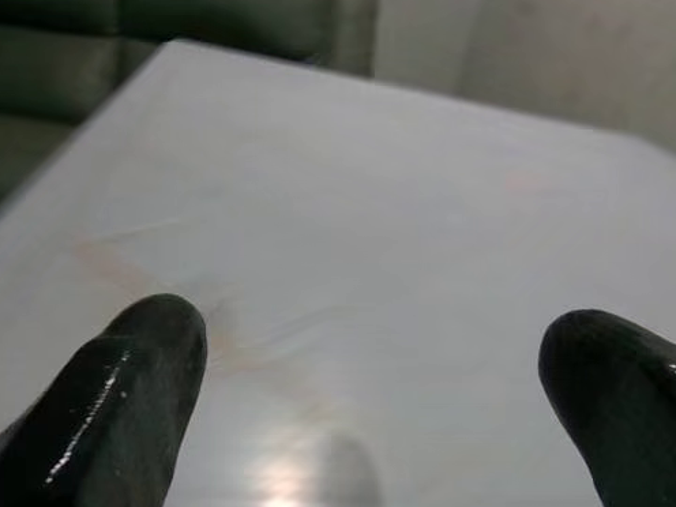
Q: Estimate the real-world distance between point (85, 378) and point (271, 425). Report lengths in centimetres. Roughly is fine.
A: Best guess: 12 centimetres.
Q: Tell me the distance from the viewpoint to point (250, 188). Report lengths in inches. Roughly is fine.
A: Roughly 14 inches from the viewpoint.
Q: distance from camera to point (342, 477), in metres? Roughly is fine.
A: 0.17 metres or so.
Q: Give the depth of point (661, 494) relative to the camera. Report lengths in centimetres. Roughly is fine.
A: 7 centimetres or so.
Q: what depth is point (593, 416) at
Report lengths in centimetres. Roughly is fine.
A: Approximately 9 centimetres.
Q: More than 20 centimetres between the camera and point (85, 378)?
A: no
